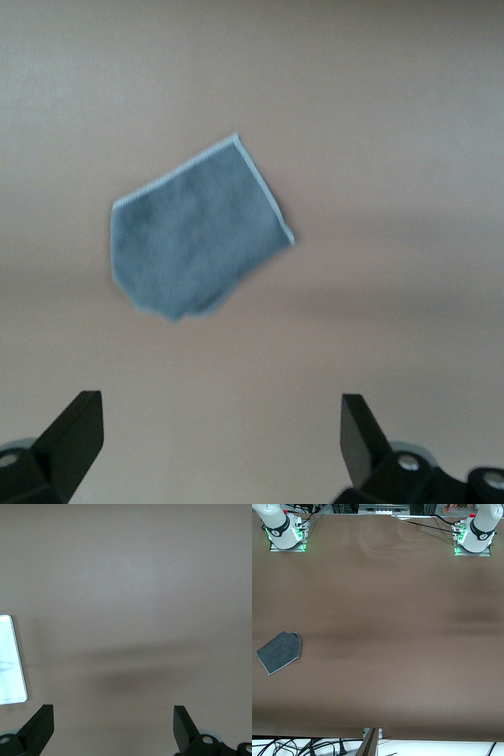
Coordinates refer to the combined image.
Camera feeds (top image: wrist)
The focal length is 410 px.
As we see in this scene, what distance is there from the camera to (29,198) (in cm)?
44.1

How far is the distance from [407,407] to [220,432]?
0.782 feet

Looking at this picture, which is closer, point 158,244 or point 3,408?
point 158,244

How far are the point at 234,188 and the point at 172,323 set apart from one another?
17.3 cm

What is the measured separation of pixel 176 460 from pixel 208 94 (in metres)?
0.45

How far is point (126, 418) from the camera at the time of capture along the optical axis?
50.4cm

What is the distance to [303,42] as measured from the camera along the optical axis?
410 millimetres

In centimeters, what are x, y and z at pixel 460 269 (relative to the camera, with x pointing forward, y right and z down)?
(46.5, 24.0, 2.0)

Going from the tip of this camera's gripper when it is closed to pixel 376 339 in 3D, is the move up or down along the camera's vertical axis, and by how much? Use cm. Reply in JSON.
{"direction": "down", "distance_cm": 4.4}

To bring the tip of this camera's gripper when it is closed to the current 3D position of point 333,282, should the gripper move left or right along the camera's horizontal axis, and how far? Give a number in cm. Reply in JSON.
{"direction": "right", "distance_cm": 10.4}

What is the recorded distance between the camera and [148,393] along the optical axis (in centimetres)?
49.7

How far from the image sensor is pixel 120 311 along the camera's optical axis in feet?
1.55

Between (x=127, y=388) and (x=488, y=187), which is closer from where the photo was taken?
(x=488, y=187)

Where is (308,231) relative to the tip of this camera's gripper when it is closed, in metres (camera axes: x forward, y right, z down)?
(0.290, 0.073, -0.083)

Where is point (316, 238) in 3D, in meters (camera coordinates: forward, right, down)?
(0.455, 0.072, -0.015)

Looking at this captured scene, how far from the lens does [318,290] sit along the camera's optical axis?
46.9cm

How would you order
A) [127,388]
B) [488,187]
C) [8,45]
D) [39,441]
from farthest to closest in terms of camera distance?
[127,388] > [488,187] > [8,45] > [39,441]

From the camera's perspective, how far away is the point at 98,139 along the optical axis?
0.43 m

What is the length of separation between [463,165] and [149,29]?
0.36 meters

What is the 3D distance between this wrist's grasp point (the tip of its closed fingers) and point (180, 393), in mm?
360

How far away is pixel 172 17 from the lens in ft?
1.32

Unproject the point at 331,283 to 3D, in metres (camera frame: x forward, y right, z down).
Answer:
(0.467, 0.091, 0.037)

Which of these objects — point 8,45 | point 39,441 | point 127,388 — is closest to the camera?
point 39,441

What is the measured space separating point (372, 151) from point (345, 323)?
0.20m

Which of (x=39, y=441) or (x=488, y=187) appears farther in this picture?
(x=488, y=187)

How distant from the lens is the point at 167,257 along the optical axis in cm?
45.2

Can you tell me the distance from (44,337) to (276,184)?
326 mm
